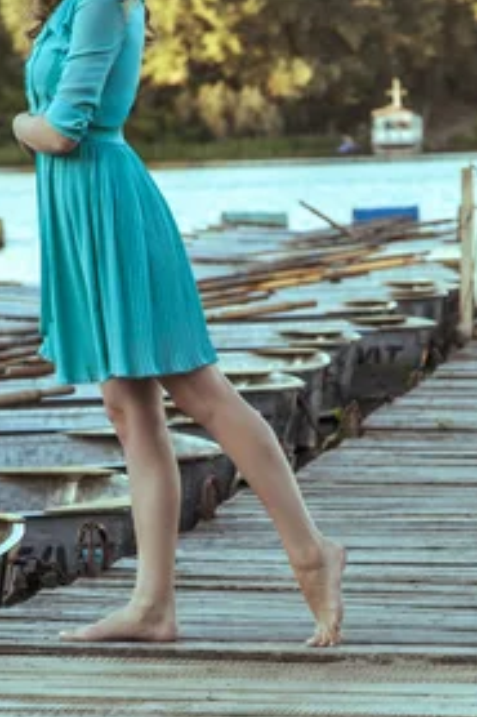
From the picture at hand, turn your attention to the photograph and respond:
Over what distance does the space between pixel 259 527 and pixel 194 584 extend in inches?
63.4

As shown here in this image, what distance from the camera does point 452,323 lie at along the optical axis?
27380 millimetres

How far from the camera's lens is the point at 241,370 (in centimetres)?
1745

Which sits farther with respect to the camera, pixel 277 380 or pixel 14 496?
pixel 277 380

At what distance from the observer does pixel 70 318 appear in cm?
749

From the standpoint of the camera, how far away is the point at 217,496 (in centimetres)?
1335

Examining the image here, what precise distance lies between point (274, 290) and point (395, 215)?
22.7 meters

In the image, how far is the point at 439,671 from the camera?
794cm

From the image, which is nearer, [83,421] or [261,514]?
[261,514]

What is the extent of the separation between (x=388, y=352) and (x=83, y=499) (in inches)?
417

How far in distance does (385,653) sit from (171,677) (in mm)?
496

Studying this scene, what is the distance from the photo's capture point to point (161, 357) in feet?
24.4

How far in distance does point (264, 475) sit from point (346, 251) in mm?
29499

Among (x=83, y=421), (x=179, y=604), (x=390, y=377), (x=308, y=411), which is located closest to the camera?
(x=179, y=604)

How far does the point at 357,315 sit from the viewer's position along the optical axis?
24663 millimetres

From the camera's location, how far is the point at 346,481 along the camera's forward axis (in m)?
13.2

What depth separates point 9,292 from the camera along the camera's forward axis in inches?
1349

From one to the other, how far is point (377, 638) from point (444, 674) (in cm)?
77

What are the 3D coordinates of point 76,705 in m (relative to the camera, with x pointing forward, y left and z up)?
(7.54, 0.33, -0.70)

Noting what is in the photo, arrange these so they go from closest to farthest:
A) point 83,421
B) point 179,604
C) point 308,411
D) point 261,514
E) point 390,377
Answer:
point 179,604
point 261,514
point 83,421
point 308,411
point 390,377

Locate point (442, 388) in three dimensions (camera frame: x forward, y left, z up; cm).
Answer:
(1810, -98, -14)

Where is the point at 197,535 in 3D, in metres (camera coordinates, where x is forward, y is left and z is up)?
(11.27, 0.12, -0.53)

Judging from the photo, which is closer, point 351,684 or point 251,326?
point 351,684
